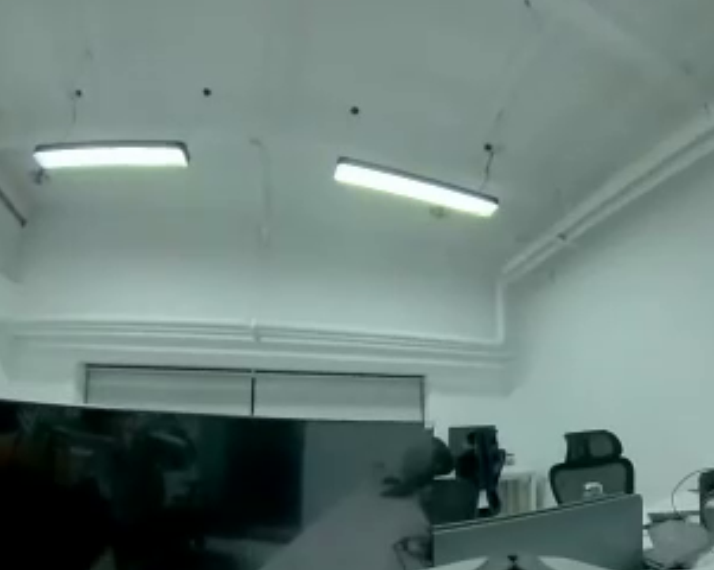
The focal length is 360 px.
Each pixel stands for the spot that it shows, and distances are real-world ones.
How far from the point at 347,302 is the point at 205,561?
11.182ft

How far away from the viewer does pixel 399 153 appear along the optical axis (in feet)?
10.338

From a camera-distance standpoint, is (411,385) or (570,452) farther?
(411,385)

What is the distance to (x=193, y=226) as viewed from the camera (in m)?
3.862

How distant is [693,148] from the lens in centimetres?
161.9

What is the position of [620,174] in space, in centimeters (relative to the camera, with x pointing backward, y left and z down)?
(-214.7, -178.9, -92.1)

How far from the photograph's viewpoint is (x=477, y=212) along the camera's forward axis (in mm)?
2745

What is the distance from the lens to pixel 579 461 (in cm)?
132.8

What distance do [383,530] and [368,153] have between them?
3.131 m

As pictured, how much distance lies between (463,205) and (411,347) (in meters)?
1.554

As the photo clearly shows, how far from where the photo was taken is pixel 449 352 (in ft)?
11.979

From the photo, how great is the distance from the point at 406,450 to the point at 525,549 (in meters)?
0.378

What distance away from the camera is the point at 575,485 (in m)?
1.272

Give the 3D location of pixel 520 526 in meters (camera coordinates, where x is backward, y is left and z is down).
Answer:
(-0.569, -0.303, 0.493)

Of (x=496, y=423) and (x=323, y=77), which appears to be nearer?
(x=323, y=77)

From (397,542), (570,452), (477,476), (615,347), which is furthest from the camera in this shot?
(477,476)

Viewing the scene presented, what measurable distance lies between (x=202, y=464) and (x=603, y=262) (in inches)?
126.07

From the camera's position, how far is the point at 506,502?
288.7cm

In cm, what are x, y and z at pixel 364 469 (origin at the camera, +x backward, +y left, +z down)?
(-47.3, 0.3, 25.3)

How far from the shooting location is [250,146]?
3.190m

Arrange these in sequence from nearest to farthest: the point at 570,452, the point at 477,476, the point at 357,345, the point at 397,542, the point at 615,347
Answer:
the point at 397,542
the point at 570,452
the point at 615,347
the point at 477,476
the point at 357,345

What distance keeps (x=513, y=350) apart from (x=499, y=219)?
4.805 ft

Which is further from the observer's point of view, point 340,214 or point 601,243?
point 340,214
